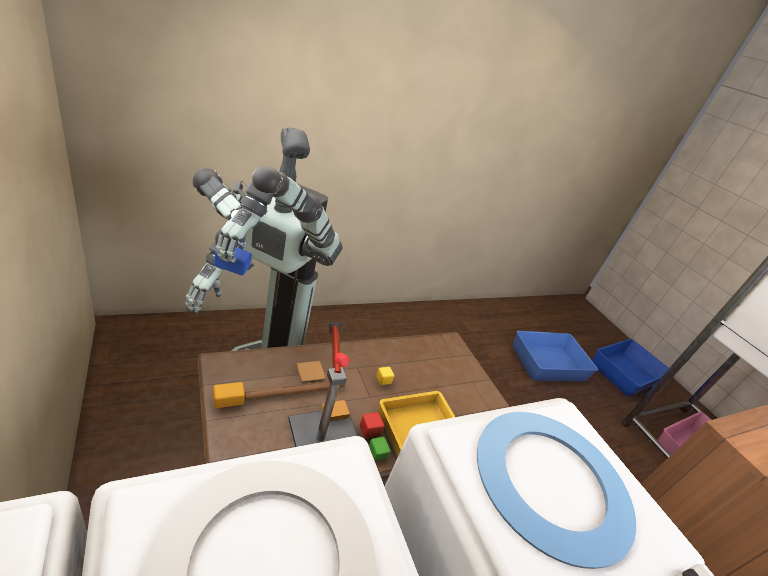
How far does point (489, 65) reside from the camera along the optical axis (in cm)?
251.1

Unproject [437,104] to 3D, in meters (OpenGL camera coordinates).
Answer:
(0.314, 1.077, -2.542)

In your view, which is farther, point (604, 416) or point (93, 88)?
point (604, 416)

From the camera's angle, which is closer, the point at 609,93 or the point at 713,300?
the point at 609,93

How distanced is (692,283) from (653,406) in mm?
1029

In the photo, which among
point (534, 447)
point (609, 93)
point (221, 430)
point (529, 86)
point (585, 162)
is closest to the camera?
point (534, 447)

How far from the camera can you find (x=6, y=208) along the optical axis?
1.23 meters

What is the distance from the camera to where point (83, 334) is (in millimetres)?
2193

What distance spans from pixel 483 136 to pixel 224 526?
8.582 feet

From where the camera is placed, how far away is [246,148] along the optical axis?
90.59 inches

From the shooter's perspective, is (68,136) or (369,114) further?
(369,114)

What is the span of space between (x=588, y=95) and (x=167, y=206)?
2.73m

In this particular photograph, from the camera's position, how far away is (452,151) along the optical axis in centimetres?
277.7

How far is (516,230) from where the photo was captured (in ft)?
11.30

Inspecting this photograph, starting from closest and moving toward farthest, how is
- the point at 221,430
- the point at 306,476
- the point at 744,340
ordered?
the point at 306,476, the point at 221,430, the point at 744,340

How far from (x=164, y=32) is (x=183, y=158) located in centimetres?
56.5

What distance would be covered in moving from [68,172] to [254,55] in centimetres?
100.8

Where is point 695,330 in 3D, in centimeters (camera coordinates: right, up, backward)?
(243.6, -33.2, -338.8)

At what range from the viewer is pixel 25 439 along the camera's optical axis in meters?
1.33

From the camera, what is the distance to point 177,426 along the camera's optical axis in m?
2.14

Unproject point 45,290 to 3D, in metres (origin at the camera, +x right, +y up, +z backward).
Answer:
(-1.231, -0.009, -1.576)

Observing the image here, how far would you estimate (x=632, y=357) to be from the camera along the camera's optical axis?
11.830 feet

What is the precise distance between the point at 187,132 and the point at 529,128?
2098mm
